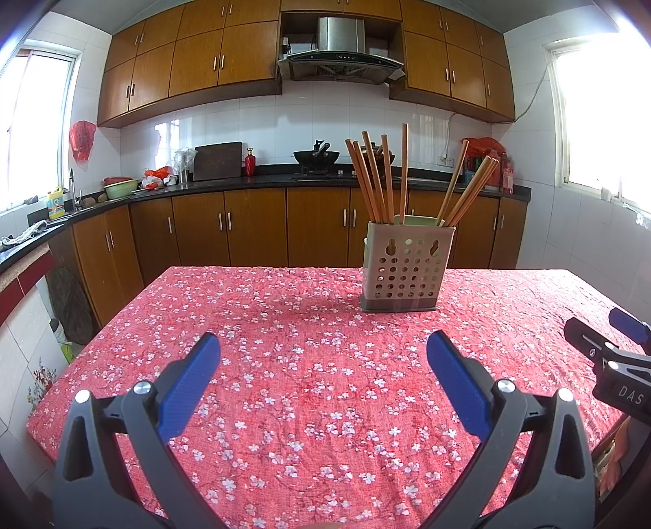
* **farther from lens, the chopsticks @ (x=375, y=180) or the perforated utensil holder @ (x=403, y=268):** perforated utensil holder
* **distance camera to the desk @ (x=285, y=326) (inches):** 13.8
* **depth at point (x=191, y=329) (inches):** 12.8
